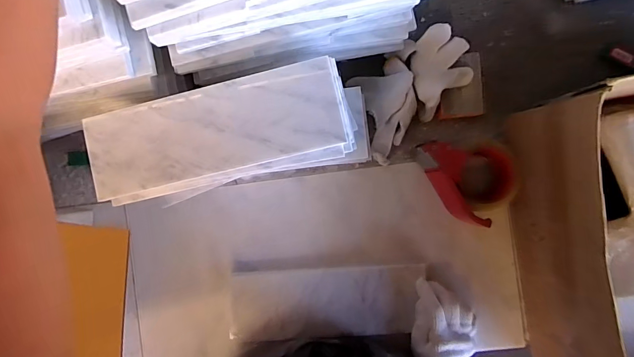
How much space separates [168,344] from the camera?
0.584 meters

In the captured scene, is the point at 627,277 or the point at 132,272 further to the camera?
the point at 132,272

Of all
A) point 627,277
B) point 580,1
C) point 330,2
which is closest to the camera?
point 330,2

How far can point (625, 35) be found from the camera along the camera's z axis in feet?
1.802

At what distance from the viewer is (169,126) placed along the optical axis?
1.369ft

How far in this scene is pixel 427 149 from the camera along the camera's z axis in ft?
1.694

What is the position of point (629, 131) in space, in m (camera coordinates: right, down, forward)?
(0.402, -0.061, 0.486)

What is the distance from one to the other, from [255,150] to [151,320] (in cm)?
37.3

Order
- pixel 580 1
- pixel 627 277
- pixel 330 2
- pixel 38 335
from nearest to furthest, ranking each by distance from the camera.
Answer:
pixel 38 335, pixel 330 2, pixel 627 277, pixel 580 1

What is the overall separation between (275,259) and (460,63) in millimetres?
412

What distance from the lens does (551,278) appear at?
1.554 feet

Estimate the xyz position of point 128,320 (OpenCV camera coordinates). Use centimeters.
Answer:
(-31.0, 23.3, 58.0)

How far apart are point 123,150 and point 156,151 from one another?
1.66 inches

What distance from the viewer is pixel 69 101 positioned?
0.455 meters

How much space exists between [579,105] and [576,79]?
0.783ft

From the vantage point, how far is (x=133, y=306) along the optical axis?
58.2 cm

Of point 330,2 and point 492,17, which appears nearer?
point 330,2

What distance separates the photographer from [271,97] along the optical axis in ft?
1.353

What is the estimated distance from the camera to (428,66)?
51.5 centimetres

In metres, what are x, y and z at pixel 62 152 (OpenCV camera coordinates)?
(-0.436, -0.045, 0.593)

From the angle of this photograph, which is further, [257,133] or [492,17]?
[492,17]

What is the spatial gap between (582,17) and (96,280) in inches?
29.85

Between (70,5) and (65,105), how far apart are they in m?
0.210
